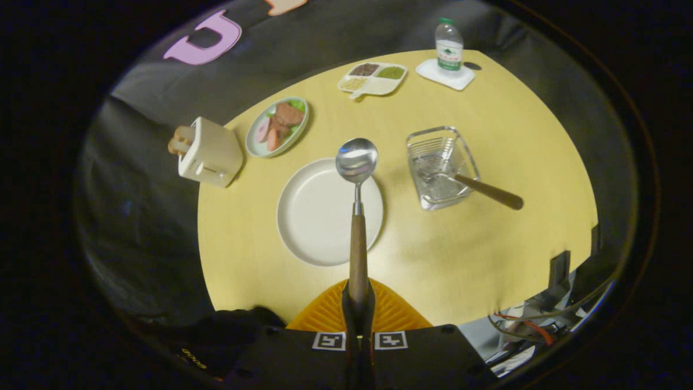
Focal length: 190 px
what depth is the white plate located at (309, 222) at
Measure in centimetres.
Its depth is about 34.3 cm.
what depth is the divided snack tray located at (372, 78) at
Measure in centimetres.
Its depth is about 40.1 cm.
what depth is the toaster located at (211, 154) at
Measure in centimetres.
Its depth is about 37.8 cm.
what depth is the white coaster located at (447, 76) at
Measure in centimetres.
Its depth is about 33.7 cm.
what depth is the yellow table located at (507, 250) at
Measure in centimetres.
Its depth is about 21.5 cm.
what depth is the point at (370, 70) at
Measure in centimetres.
Its depth is about 41.6 cm.
